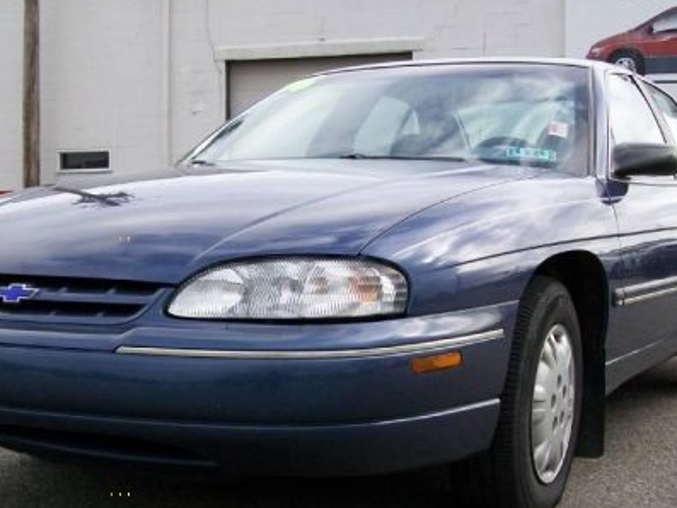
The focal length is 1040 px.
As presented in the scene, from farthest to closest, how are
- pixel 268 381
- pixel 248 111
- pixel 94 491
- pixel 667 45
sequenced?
1. pixel 667 45
2. pixel 248 111
3. pixel 94 491
4. pixel 268 381

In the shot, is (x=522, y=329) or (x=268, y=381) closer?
(x=268, y=381)

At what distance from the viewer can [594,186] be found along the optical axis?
11.7 ft

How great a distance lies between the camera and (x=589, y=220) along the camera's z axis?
340 cm

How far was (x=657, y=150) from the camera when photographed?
3.67 metres

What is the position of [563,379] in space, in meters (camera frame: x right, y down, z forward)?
(0.70, 0.39, 3.25)

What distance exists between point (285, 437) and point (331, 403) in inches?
5.4

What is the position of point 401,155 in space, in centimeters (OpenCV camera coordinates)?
(22, -34, 362)

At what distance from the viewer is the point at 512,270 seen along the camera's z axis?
9.41ft

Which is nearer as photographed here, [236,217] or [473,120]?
[236,217]

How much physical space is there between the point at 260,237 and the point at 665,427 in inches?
107

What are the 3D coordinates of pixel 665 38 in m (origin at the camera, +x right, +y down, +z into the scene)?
(5.57, -3.66, 17.99)

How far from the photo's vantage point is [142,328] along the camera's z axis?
246 centimetres

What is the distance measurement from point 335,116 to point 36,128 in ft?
46.9

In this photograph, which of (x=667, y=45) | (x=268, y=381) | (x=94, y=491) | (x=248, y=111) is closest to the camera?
(x=268, y=381)

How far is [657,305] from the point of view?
4015 mm

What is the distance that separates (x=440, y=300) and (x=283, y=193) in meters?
0.59

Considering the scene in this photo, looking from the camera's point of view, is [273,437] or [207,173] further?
[207,173]

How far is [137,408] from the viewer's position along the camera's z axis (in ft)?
7.88

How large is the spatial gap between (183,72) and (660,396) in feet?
51.1

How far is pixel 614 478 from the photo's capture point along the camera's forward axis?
372 centimetres

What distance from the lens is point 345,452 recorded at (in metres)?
2.46

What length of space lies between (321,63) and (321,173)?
1617 centimetres
